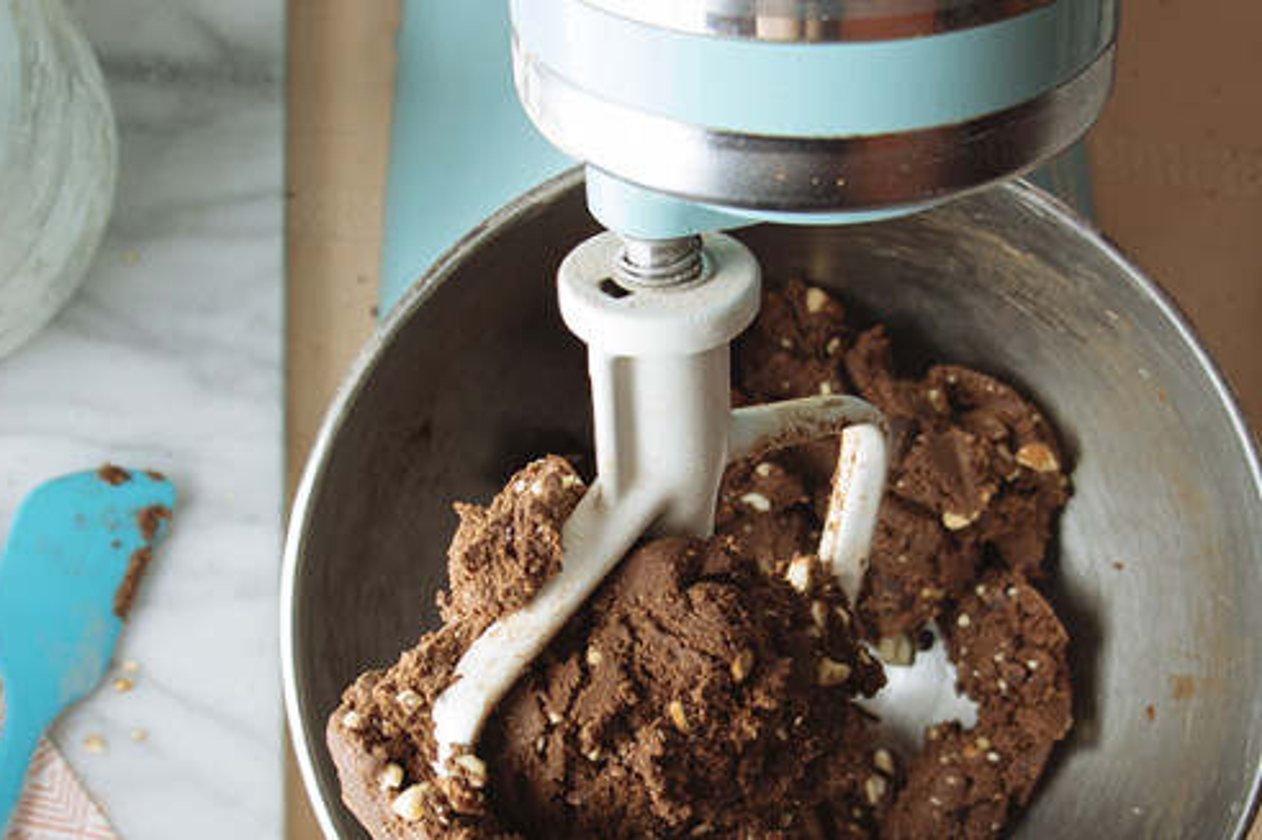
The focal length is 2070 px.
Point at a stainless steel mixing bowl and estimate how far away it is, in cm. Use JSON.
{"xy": [1111, 586], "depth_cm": 52.1}
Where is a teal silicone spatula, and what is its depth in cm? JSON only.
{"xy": [37, 682], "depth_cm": 54.8}
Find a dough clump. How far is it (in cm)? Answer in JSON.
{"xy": [738, 700], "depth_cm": 39.4}
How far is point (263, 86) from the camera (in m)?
0.557
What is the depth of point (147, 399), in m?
0.558
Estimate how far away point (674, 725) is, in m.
0.390
